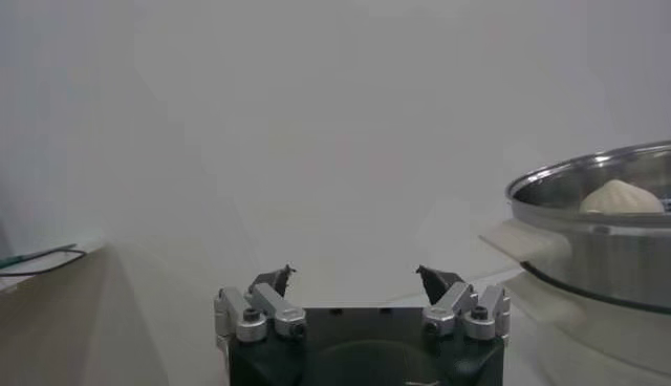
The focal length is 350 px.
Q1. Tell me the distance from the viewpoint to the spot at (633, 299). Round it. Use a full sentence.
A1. From the lens, the spot at (633, 299) is about 26 cm away.

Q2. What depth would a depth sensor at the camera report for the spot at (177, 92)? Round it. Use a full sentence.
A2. The spot at (177, 92) appears at a camera distance of 61 cm.

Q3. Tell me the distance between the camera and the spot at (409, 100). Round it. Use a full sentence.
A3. The z-distance from the camera to the spot at (409, 100) is 62 cm.

